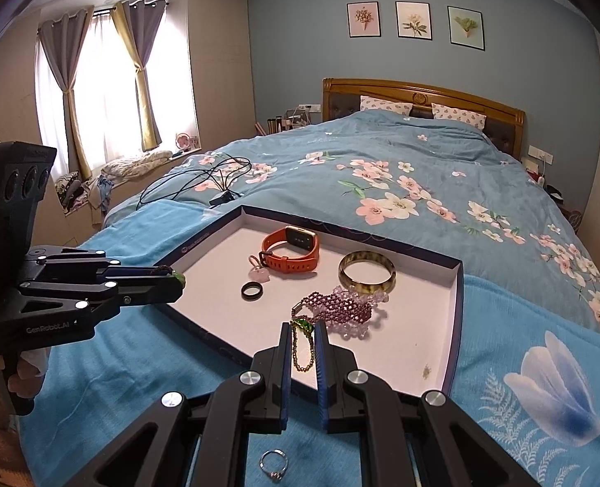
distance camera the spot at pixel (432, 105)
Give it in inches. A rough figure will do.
62
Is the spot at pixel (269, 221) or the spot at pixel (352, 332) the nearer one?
spot at pixel (352, 332)
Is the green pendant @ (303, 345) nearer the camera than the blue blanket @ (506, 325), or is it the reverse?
green pendant
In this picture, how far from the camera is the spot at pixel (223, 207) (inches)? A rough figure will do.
23
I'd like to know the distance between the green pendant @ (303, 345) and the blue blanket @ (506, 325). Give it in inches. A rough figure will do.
8
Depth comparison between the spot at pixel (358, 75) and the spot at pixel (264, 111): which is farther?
spot at pixel (264, 111)
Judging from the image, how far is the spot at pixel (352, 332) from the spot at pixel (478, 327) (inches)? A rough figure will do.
5
